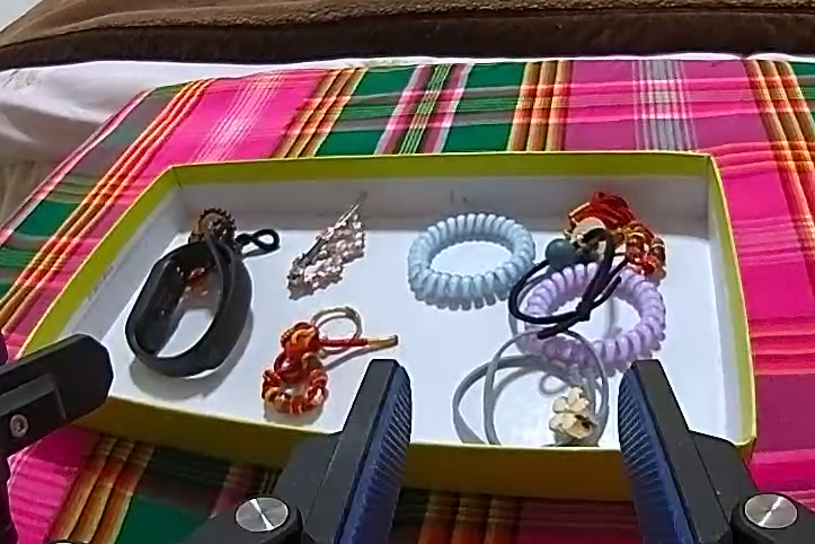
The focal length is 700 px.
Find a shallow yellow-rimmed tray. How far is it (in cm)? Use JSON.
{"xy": [724, 240], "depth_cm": 25.5}
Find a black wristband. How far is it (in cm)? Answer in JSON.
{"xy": [183, 314], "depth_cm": 28.7}
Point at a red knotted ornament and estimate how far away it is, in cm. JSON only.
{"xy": [301, 365], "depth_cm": 24.7}
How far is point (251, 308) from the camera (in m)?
0.286
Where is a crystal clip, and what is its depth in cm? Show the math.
Position in the image: (326, 252)
Opposite edges: (290, 297), (362, 221)
Size in pixels = sqrt((362 - 290)^2 + (297 - 221)^2) = 105 px
Actual size: about 4.9 cm
Depth = focal length * actual size / size in pixels = 700 * 4.9 / 105 = 32.7 cm
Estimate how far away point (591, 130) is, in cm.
37.9
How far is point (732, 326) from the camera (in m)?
0.228
